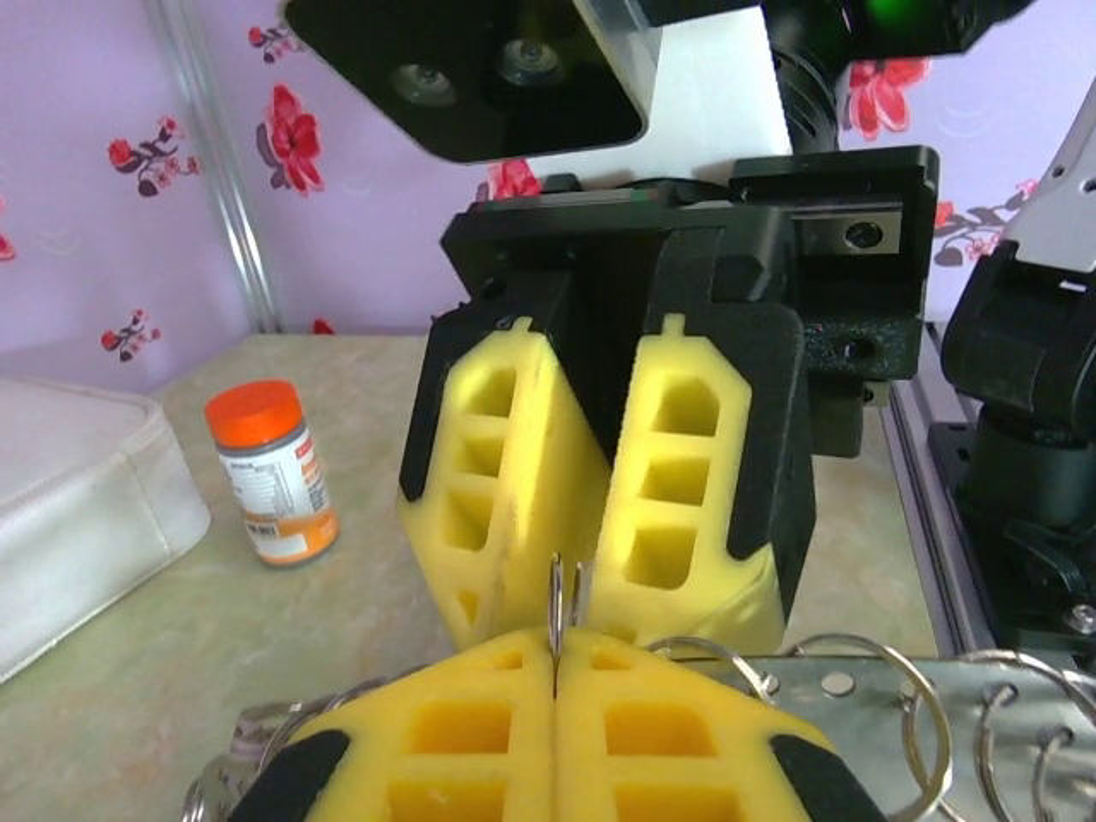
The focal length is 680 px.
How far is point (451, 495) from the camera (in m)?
0.12
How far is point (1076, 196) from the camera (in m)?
0.29
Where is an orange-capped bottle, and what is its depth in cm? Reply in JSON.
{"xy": [257, 423], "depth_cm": 37.8}
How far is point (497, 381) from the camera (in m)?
0.12
